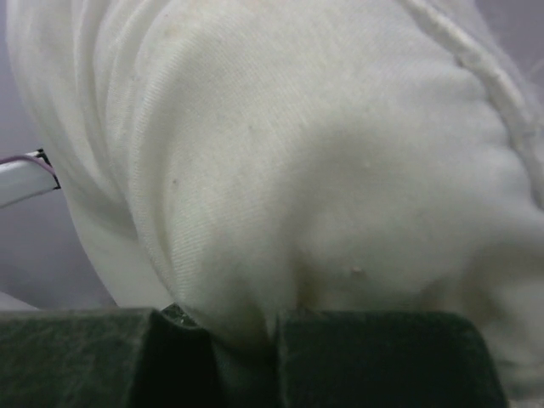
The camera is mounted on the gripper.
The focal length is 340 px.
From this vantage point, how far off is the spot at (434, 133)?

6.9 cm

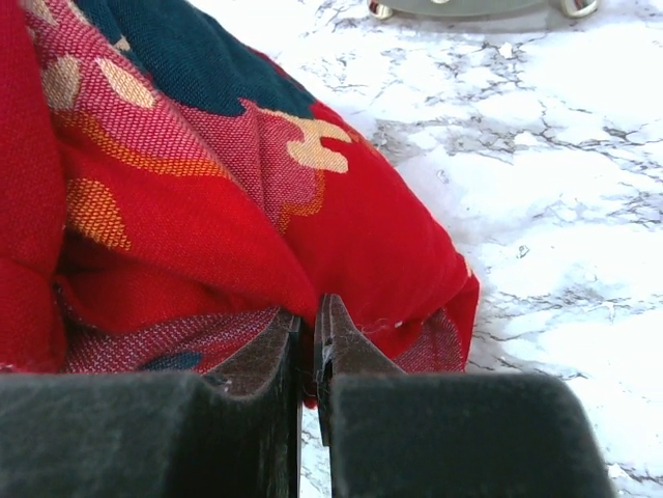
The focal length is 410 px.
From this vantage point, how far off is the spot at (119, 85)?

10.6 cm

